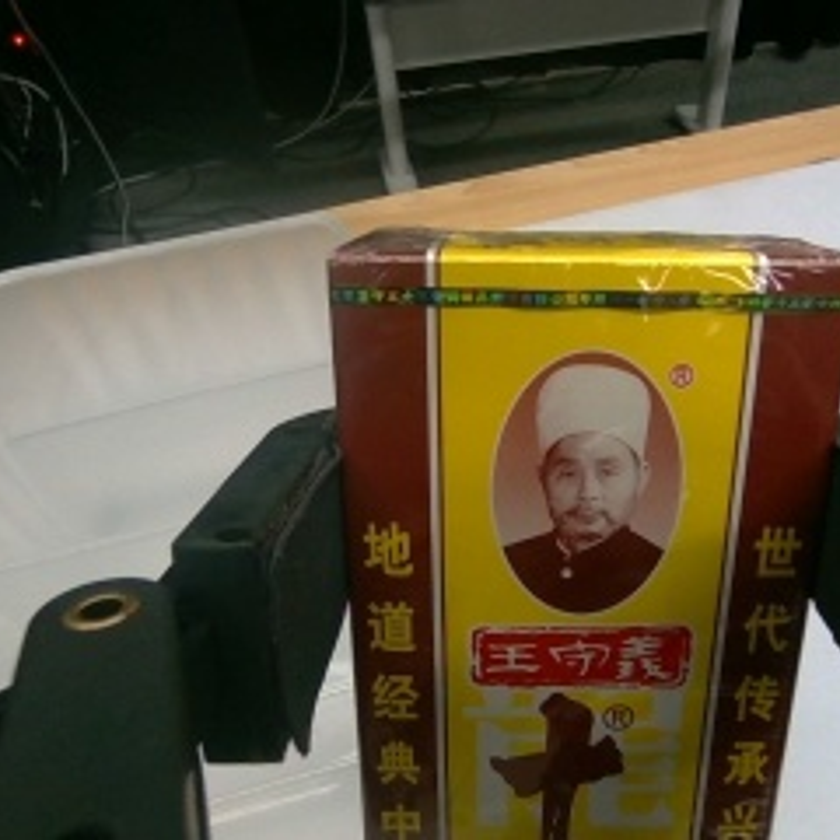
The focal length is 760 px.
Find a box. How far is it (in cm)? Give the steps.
Position in the image: (589, 376)
Edges: (348, 535), (817, 535)
Size in the image = 817 - 348 = 469 px
Actual size ≈ 5.2 cm
Depth = focal length · actual size / size in the image = 760 · 5.2 / 469 = 8.4 cm
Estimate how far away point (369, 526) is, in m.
0.084
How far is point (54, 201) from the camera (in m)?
1.338
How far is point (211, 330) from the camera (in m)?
0.256
